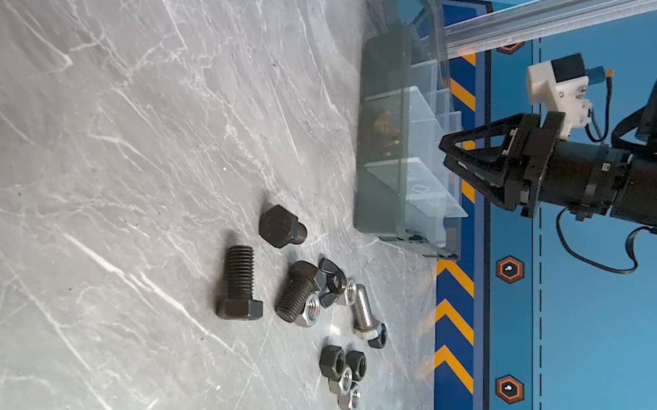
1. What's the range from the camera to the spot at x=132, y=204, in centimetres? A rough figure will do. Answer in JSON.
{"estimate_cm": 17}
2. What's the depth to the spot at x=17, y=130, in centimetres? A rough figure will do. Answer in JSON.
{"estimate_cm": 13}
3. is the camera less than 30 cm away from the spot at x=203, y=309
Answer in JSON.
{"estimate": true}
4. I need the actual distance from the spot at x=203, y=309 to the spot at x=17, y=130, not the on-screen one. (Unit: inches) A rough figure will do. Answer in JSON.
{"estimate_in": 5}
